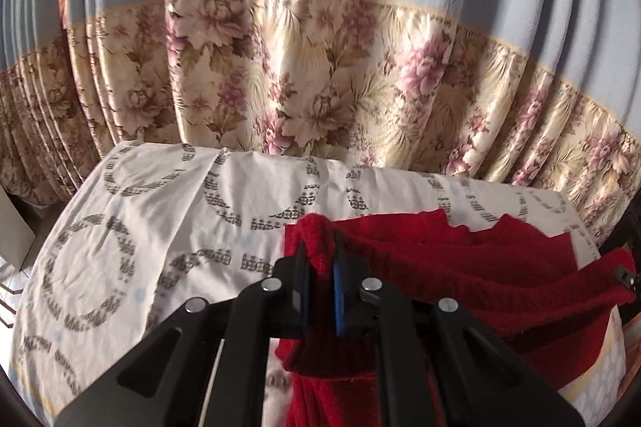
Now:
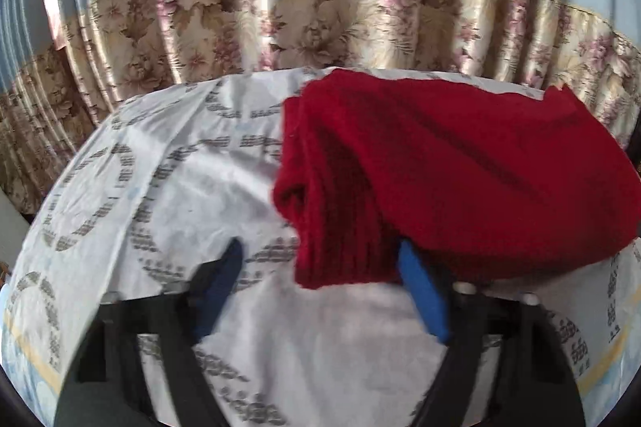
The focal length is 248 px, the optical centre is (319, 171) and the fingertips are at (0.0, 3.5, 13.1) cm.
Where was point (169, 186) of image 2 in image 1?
[175, 300]
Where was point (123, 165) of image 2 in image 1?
[123, 252]
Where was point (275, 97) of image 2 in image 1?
[276, 200]
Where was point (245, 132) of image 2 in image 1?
[245, 250]
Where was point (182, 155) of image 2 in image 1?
[185, 266]
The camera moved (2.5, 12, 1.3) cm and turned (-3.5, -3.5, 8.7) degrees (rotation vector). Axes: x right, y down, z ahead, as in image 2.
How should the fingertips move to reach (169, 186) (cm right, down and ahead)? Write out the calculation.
Same point in image 1: (175, 300)
Lens distortion: too large to triangulate
Depth ≈ 19.3 cm
Right of the camera ≈ -13.5 cm
Down from the camera ≈ 1.3 cm
Offset = (right, down, depth) - fingertips = (-13.5, 1.3, 19.3) - (0.0, 3.5, 13.1) = (-13.5, -2.2, 6.2) cm
Is that point where the fingertips would close? no
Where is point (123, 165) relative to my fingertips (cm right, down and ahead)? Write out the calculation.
Same point in image 1: (123, 252)
Lens distortion: too large to triangulate
Depth ≈ 22.1 cm
Right of the camera ≈ -22.7 cm
Down from the camera ≈ -0.7 cm
Offset = (right, down, depth) - fingertips = (-22.7, -0.7, 22.1) - (0.0, 3.5, 13.1) = (-22.7, -4.2, 9.0) cm
Is that point where the fingertips would close? no
